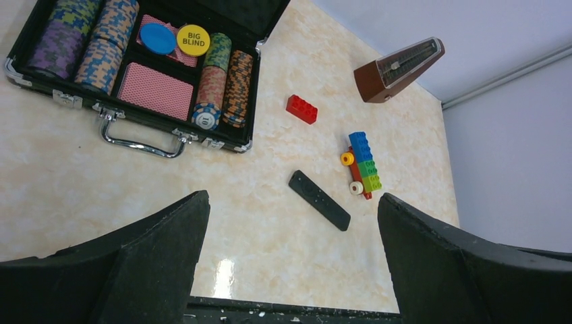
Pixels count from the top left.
Is the remote control near (x=301, y=183) positioned less than 90 centimetres from the arm's fingertips?
A) Yes B) No
Answer:
A
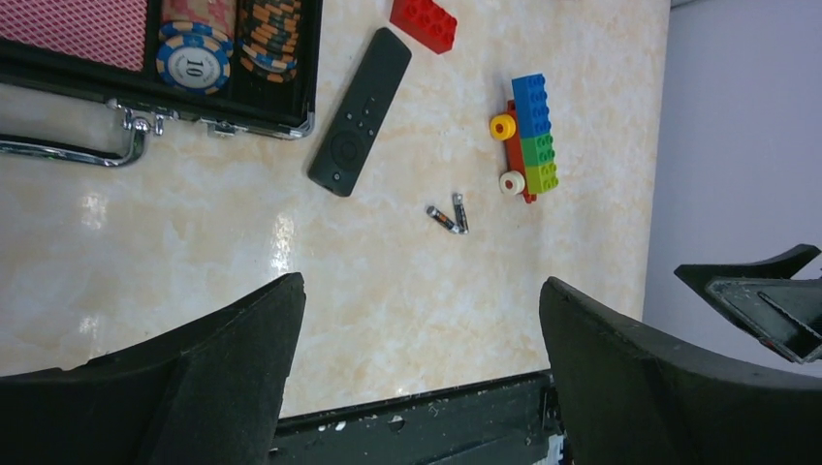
Is the colourful toy-brick train near (x=521, y=126) positioned less than 27 centimetres from the arm's fingertips?
A) No B) Yes
Answer:
A
